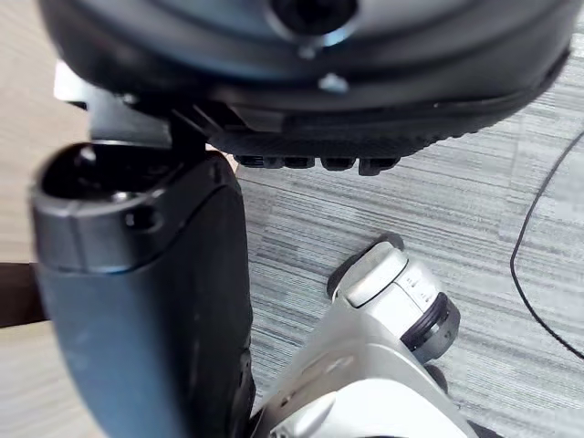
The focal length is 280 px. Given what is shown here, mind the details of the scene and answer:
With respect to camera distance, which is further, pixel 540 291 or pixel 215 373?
pixel 540 291

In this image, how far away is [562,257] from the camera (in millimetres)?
482

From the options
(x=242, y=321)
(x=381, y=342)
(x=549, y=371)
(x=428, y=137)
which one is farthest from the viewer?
(x=549, y=371)

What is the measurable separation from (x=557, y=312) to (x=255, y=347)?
560 millimetres

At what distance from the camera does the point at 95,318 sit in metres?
0.05

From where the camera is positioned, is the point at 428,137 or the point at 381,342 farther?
the point at 381,342

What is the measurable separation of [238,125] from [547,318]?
636 mm

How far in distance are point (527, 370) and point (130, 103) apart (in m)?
0.66

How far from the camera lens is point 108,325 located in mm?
50

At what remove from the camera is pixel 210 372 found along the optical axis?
2.94 inches

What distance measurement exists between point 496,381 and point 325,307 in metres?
0.32

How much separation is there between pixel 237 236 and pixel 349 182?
1.770 ft

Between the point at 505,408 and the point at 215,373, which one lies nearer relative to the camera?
the point at 215,373

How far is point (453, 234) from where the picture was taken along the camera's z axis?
52.9 cm

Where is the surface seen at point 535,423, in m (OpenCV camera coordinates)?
(0.401, 0.337, 0.450)

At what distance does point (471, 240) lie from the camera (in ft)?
1.71

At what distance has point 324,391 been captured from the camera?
11.1 centimetres

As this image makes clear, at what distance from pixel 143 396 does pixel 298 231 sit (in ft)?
1.78

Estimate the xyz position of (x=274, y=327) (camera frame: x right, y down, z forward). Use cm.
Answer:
(-4.9, 21.5, 57.3)

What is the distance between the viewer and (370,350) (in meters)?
0.13

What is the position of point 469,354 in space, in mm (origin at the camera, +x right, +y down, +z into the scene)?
(306, 232, 488)

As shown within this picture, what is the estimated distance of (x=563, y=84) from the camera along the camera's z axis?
535 millimetres

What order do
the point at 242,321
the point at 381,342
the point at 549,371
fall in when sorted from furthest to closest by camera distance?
the point at 549,371 → the point at 381,342 → the point at 242,321
